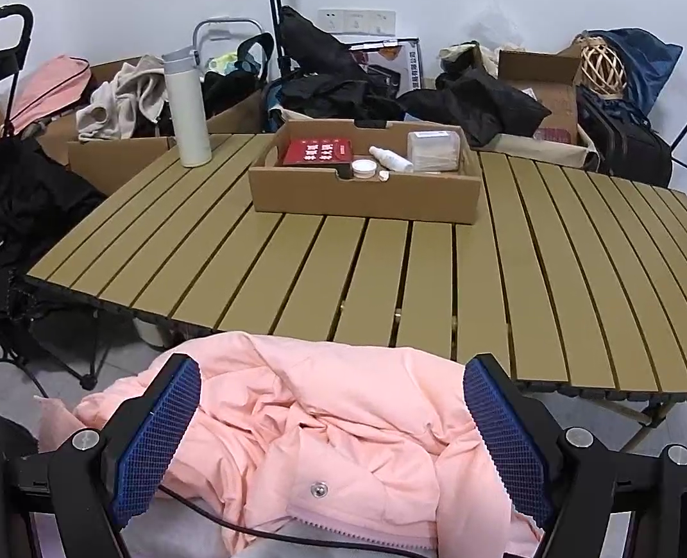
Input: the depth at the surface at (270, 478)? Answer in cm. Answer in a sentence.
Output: The estimated depth of the surface at (270, 478) from the camera is 23.1cm.
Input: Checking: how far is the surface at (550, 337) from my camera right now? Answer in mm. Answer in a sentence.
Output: The depth of the surface at (550, 337) is 362mm.
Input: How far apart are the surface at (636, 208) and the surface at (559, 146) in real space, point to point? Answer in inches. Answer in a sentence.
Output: The distance of the surface at (636, 208) from the surface at (559, 146) is about 8.8in.
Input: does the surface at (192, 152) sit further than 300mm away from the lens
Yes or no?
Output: yes
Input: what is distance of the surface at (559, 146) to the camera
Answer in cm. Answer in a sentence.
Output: The surface at (559, 146) lies at roughly 70.5cm from the camera.
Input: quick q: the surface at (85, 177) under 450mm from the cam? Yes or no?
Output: no
